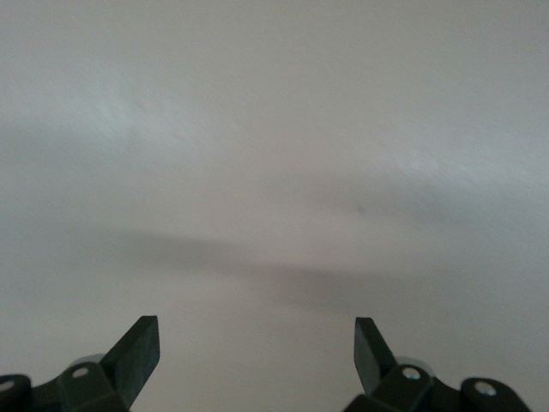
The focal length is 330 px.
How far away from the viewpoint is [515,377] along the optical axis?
29.1cm

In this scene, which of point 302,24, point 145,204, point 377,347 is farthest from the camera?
point 145,204

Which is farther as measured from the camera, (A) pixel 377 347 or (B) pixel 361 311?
(B) pixel 361 311

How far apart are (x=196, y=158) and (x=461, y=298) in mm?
249

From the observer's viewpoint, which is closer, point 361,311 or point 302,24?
point 302,24

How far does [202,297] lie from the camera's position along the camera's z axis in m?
0.280

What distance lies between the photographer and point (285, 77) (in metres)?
0.252

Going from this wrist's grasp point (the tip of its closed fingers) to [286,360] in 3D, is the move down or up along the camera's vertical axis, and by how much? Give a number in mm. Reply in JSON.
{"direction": "down", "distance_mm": 70}

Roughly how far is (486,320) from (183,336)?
0.261 metres

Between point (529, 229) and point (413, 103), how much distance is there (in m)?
0.143

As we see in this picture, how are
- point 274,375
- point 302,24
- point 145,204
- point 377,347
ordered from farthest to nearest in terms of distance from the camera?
1. point 274,375
2. point 145,204
3. point 302,24
4. point 377,347

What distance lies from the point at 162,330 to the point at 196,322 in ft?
0.101

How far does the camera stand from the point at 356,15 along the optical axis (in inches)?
9.64

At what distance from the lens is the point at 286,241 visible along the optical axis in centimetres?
27.2

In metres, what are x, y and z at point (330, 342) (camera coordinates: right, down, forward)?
(0.046, 0.114, 0.286)

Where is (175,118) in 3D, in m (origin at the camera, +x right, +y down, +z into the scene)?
(-0.079, -0.070, 0.257)

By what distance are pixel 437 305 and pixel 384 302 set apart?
46 millimetres

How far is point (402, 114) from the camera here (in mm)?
256

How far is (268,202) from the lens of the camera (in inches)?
10.50

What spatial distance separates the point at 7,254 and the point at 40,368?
4.14 inches

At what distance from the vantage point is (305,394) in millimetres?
294

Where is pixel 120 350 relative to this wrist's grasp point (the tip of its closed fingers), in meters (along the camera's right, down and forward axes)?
(-0.046, -0.012, -0.046)

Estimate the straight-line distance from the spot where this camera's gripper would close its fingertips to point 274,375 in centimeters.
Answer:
15.2

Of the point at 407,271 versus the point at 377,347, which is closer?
the point at 377,347

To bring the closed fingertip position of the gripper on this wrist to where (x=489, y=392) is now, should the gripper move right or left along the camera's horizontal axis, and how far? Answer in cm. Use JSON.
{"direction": "right", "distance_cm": 7.1}

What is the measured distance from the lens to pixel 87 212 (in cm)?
26.8

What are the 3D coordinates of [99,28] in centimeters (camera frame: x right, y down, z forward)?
(-13.3, -13.5, 24.6)
